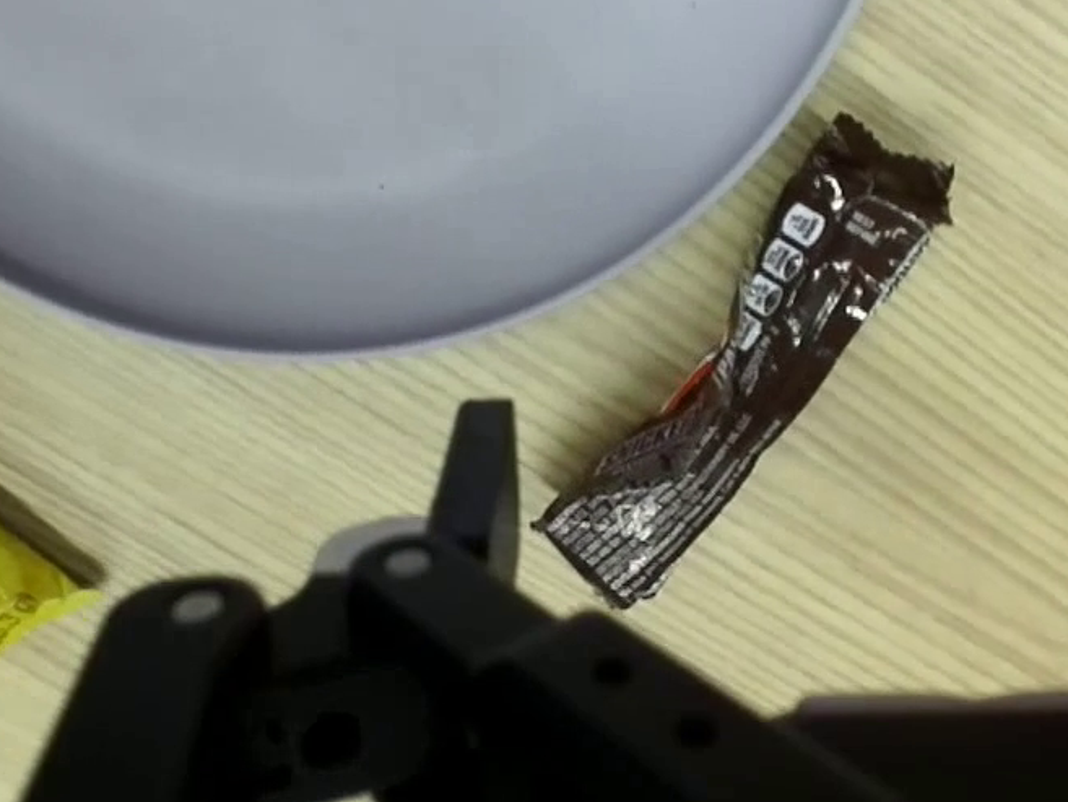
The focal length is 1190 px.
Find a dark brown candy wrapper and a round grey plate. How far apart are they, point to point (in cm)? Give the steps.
Dark brown candy wrapper: pixel (859, 210), depth ≈ 25.2 cm
Round grey plate: pixel (296, 28), depth ≈ 25.8 cm
Difference in the image plane ≈ 12.7 cm
Depth difference = 25.8 − 25.2 = 0.6 cm
Straight-line distance = √(difference in the image plane² + depth difference²) = √(12.7² + 0.6²) = 12.7 cm
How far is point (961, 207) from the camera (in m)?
0.268
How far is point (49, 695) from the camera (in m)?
0.330
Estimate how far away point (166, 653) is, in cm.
10.2
